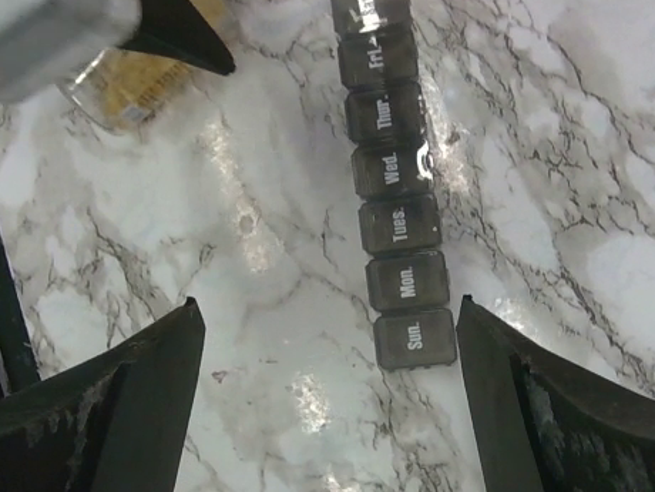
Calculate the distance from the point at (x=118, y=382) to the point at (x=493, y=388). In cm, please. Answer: About 7 cm
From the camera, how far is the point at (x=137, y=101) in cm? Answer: About 30 cm
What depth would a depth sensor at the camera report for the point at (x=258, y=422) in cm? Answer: About 31 cm
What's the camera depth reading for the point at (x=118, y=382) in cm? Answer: About 10 cm
